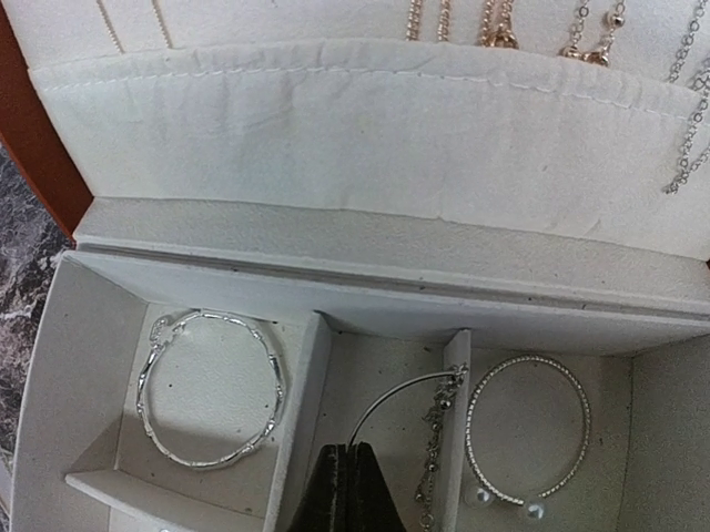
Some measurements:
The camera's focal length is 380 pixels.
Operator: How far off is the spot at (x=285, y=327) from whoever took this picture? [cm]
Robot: Maybe 15.0 centimeters.
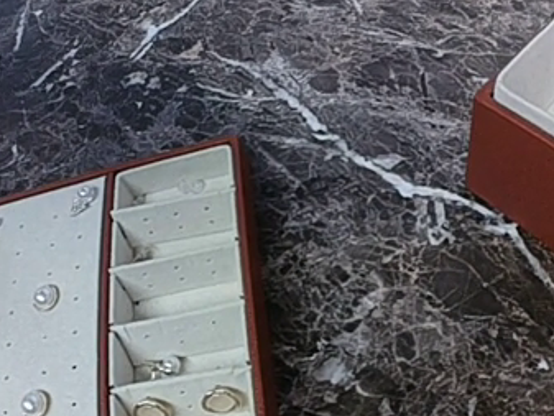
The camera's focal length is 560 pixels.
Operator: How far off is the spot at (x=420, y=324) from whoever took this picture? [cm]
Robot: Maybe 20.3 centimeters.
